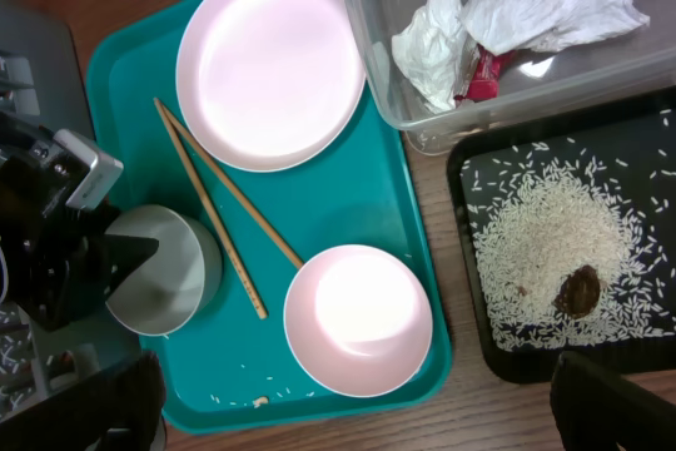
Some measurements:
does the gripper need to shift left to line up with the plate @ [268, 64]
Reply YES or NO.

YES.

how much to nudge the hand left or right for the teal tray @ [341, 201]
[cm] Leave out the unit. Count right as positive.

-1.5

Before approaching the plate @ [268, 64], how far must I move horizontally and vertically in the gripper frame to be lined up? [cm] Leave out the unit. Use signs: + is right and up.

-8.3, 4.9

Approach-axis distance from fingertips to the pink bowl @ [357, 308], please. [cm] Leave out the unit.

21.9

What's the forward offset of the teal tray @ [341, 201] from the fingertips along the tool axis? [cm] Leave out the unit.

26.8

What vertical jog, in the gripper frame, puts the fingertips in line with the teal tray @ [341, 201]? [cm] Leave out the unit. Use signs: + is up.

-6.2

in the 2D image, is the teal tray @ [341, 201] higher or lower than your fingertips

Higher.

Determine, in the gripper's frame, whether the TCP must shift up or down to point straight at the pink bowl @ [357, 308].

down

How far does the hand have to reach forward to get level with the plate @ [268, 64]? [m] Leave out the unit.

0.331

